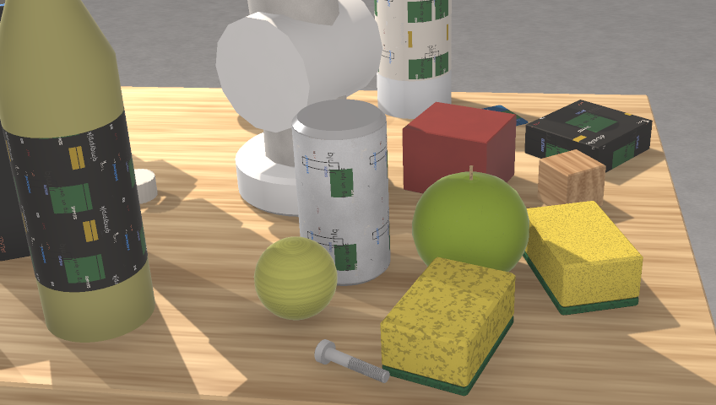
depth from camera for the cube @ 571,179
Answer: roughly 30.7 in
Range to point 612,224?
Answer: roughly 27.5 in
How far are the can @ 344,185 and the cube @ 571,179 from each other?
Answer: roughly 8.1 in
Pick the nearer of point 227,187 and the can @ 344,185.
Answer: the can @ 344,185
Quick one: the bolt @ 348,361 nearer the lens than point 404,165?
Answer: yes
